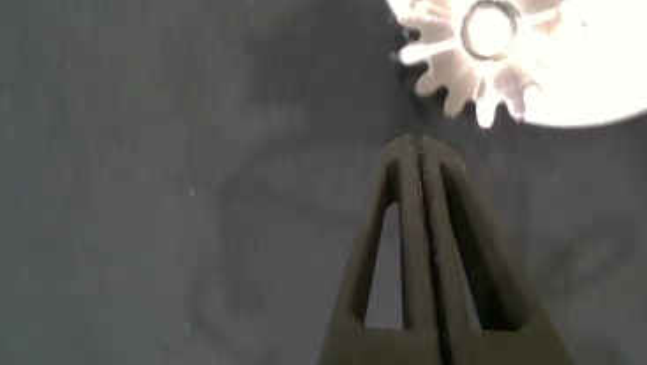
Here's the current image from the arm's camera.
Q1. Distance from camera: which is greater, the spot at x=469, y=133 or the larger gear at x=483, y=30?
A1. The spot at x=469, y=133.

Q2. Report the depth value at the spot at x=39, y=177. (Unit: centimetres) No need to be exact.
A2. 19 cm.

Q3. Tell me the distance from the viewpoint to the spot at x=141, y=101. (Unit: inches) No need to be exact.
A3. 7 in.

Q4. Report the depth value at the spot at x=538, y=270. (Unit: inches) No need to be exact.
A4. 8 in.

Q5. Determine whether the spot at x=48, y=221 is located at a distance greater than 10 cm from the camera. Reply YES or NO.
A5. YES.

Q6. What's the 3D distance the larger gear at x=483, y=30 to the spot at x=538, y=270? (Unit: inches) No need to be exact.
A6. 4 in.

